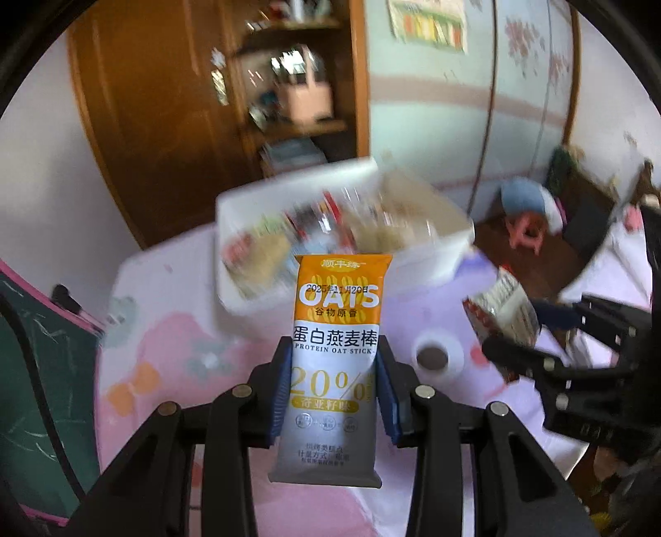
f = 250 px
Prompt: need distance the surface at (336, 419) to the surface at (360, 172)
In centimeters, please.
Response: 43.6 cm

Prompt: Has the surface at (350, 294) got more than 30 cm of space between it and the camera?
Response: no

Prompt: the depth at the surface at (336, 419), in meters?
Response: 0.093 m

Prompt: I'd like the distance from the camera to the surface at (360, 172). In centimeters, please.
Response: 44.1 cm

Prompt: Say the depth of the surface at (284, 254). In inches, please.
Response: 13.2 in

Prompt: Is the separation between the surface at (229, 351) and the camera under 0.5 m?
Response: yes

